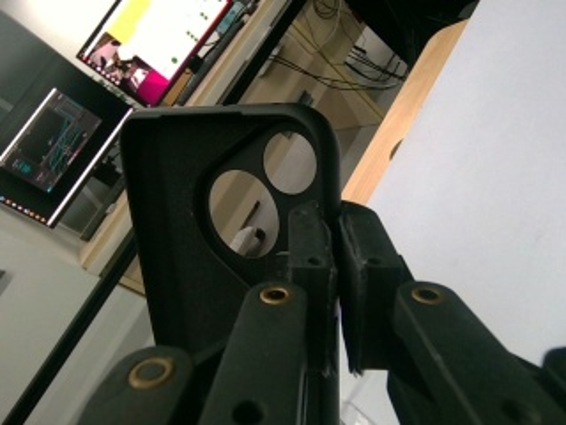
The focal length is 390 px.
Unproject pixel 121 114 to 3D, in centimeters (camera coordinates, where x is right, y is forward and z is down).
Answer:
(-69.2, 165.1, -42.0)

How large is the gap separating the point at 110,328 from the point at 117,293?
0.126m

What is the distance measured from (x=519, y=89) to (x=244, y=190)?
1.229m

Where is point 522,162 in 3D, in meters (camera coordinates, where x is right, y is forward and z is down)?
(0.220, 0.346, -0.046)

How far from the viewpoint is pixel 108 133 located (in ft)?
5.371

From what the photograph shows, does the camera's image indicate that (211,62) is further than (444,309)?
Yes

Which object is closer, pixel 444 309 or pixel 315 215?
pixel 444 309

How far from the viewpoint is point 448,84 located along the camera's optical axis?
49.5 centimetres

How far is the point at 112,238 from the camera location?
50.84 inches

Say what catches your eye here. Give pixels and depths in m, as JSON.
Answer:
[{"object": "case", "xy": [181, 213], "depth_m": 0.154}]

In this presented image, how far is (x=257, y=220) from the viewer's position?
224.0cm

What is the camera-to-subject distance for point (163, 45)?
165.0 cm

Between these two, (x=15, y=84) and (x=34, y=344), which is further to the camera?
(x=15, y=84)

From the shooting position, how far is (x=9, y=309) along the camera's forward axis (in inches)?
46.80

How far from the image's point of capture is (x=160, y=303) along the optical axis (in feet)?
0.552

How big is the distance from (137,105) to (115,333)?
3.114 feet

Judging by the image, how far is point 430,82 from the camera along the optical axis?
22.33 inches

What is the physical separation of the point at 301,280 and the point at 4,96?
207.5cm
